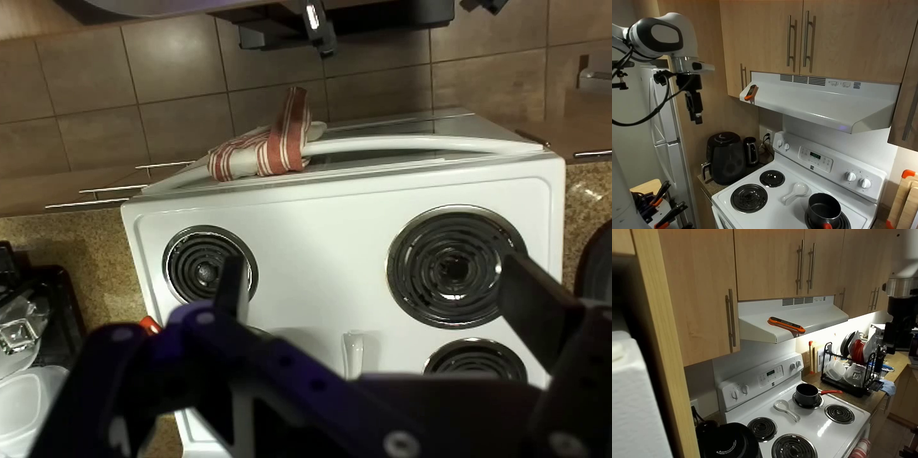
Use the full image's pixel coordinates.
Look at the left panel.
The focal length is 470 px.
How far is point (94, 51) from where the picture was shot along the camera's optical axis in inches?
63.74

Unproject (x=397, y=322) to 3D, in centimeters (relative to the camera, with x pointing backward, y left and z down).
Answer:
(-85.3, -16.5, 17.0)

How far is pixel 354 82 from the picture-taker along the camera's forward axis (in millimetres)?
1563

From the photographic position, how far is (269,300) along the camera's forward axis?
34.36 inches

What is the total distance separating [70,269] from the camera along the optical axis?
949 mm

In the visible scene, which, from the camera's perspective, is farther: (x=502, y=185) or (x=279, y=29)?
(x=279, y=29)

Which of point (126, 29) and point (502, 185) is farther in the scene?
point (126, 29)

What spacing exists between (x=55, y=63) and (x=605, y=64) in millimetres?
1787

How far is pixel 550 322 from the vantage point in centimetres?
13.3

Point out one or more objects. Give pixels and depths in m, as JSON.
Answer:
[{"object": "white stove", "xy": [319, 254], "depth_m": 0.831}, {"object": "floor", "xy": [89, 139], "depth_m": 1.724}, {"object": "speckled brown stone worktop", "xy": [89, 254], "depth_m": 0.928}]

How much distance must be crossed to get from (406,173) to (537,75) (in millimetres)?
995

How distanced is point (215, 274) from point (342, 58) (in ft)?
3.216

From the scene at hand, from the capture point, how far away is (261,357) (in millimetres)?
93

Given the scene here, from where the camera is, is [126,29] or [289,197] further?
[126,29]

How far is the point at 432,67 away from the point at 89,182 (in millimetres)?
1114

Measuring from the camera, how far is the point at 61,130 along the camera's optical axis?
67.90 inches

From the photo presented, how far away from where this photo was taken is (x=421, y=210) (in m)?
0.786

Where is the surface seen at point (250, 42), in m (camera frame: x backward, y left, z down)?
(-1.481, 0.178, -0.593)
